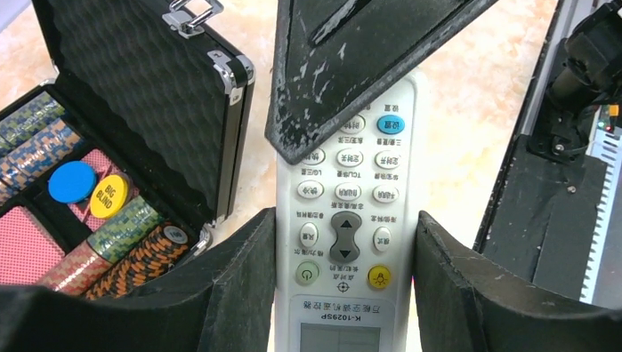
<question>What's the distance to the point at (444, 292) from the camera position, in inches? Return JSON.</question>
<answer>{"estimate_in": 3.6}</answer>
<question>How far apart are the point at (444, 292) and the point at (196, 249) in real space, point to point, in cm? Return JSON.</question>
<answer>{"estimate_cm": 35.7}</answer>
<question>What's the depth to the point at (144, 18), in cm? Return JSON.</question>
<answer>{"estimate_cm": 31.2}</answer>
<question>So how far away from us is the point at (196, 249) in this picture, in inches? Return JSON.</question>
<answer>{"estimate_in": 16.2}</answer>
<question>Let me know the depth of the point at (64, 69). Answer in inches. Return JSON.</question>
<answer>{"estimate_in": 19.3}</answer>
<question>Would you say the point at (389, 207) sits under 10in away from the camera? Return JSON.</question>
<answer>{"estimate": true}</answer>
